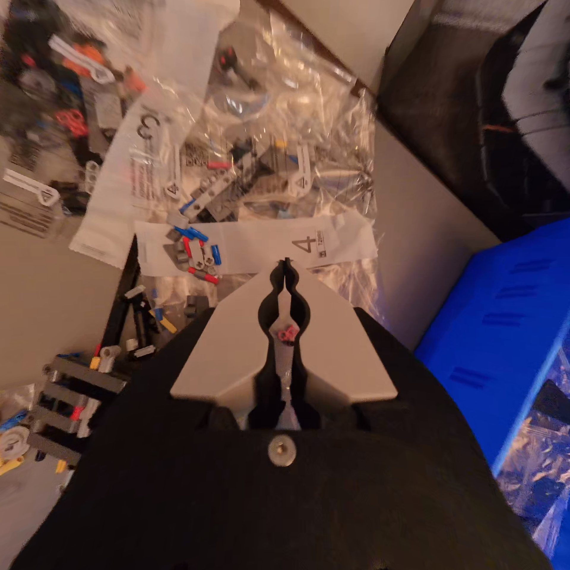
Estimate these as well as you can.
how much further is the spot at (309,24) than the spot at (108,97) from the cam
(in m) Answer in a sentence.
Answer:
Behind the spot at (108,97), at a greater camera distance, sits the spot at (309,24), by 0.052m.
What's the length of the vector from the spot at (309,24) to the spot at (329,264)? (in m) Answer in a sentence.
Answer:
Taking depth into account, the spot at (309,24) and the spot at (329,264) are 0.238m apart.
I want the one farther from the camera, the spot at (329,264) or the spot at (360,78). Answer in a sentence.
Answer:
Given the spot at (329,264) and the spot at (360,78), the farther one from the lens is the spot at (360,78).
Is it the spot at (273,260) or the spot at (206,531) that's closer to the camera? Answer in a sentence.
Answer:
Depth-wise, of the spot at (273,260) and the spot at (206,531), the nearer is the spot at (206,531).
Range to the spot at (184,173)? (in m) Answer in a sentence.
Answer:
From the lens, the spot at (184,173) is about 0.186m away.
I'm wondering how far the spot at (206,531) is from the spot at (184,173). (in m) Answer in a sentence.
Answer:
The segment joining the spot at (184,173) and the spot at (206,531) has a length of 0.205m.
